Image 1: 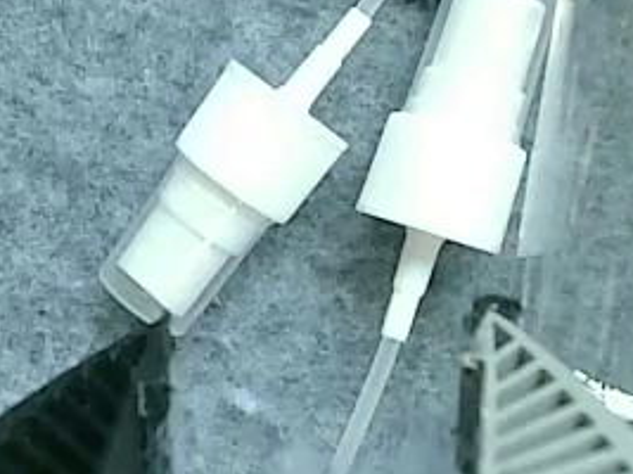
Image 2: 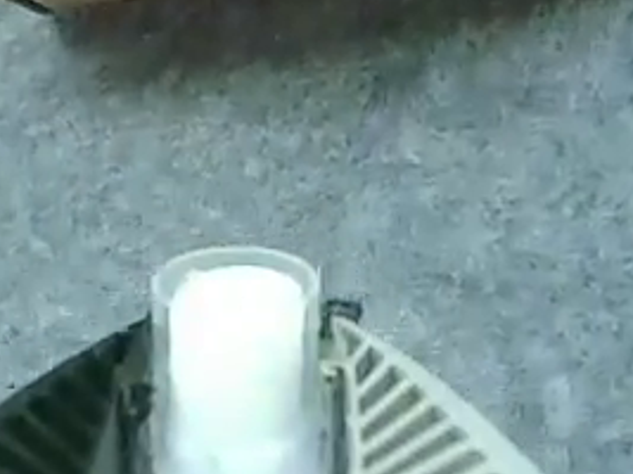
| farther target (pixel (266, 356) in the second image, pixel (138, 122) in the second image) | pixel (138, 122) in the second image |
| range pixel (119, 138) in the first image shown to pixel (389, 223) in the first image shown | 4.8 centimeters |
